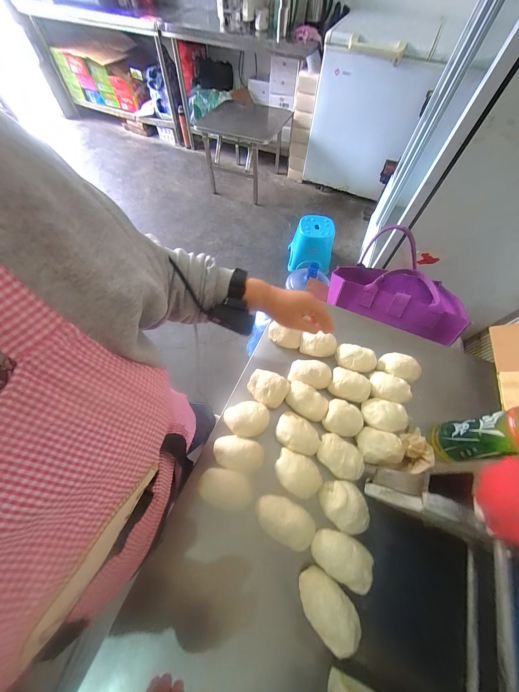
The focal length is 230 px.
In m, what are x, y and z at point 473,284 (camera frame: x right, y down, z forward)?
(0.883, -0.255, 0.969)

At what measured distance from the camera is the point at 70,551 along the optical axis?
156 mm

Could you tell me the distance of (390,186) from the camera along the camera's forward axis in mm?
1884

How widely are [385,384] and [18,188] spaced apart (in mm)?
516

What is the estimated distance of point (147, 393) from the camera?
203 millimetres

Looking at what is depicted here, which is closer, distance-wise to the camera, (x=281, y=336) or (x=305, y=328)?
(x=305, y=328)

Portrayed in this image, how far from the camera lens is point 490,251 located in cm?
86.3

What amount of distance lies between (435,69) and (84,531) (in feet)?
8.729

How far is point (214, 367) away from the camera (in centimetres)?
140.2

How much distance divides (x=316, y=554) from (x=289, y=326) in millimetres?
343

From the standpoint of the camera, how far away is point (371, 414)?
1.427 feet

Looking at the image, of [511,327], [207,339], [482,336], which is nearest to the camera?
[511,327]

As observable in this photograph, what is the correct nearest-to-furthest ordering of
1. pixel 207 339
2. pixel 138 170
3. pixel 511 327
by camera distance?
pixel 511 327 < pixel 207 339 < pixel 138 170

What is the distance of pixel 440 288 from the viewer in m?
0.630

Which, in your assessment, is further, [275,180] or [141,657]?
[275,180]

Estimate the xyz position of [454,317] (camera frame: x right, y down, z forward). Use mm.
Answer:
(450, -67, 542)

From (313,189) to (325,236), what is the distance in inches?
41.81

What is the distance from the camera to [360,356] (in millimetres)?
477

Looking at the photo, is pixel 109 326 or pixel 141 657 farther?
pixel 141 657

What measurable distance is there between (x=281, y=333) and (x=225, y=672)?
2.040ft

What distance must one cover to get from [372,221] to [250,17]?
63.97 inches

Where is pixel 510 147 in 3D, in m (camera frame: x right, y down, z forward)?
(0.648, -0.513, 0.604)

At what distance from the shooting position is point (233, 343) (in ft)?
4.684
